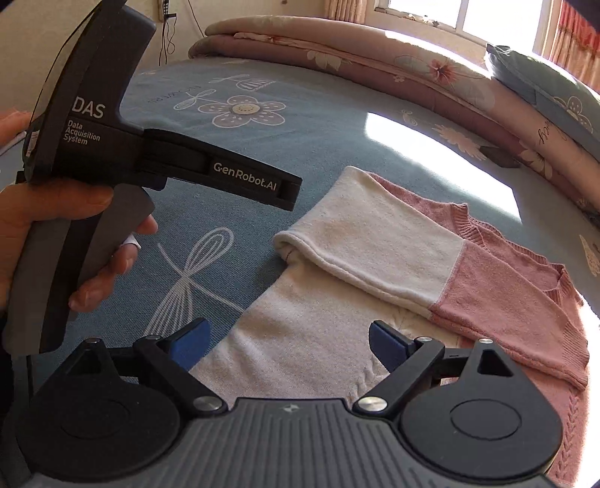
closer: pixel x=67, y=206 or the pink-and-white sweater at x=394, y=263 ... pixel x=67, y=206
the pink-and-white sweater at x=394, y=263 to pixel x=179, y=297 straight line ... 7.3 inches
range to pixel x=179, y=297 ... 8.0 inches
